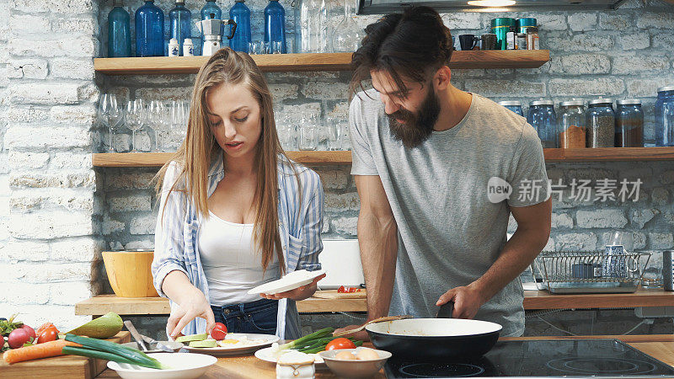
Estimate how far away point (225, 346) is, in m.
1.535
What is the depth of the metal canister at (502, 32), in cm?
344.5
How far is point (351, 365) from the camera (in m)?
1.283
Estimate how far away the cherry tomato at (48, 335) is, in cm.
143.8
